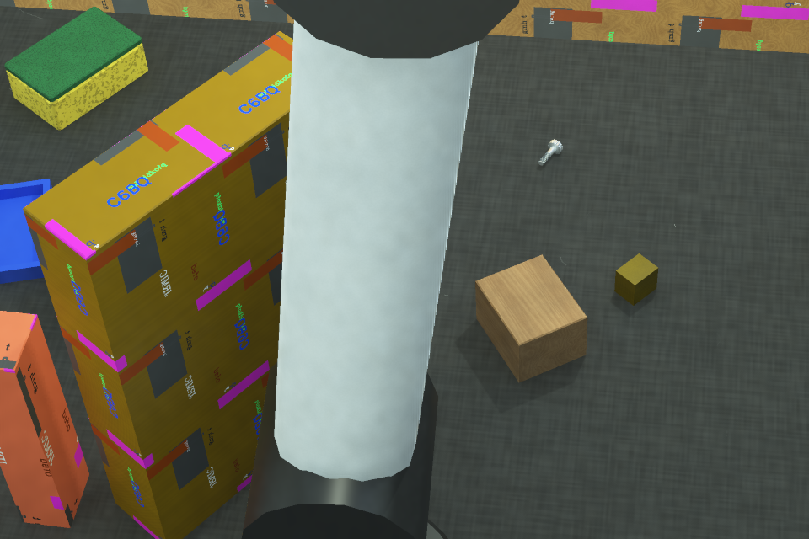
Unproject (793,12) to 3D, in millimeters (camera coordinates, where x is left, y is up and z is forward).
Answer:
(-402, 266, 1809)

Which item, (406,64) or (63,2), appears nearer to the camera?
(406,64)

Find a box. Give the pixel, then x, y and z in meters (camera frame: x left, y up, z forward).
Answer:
(177, 289), at (0.136, -0.012, 1.050)

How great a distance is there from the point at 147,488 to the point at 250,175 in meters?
0.238

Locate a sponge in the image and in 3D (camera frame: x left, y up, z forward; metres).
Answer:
(77,67), at (0.275, 0.170, 1.472)

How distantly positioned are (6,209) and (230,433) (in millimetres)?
353

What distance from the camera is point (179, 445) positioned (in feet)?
3.747

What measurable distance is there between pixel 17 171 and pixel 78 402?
0.255 meters

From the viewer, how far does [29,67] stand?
1475mm

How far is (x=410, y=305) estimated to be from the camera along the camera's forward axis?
86.6 cm

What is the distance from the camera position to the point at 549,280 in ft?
4.214

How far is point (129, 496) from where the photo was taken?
3.911ft

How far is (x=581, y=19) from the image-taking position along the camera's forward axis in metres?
1.858

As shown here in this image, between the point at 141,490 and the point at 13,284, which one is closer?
the point at 141,490

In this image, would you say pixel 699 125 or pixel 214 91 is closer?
pixel 214 91

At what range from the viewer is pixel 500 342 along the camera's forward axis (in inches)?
50.56

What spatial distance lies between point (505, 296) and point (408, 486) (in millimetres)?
311

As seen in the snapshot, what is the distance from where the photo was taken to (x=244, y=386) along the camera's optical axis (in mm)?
1163

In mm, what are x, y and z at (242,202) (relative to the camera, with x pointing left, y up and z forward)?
(98, 40, 1053)
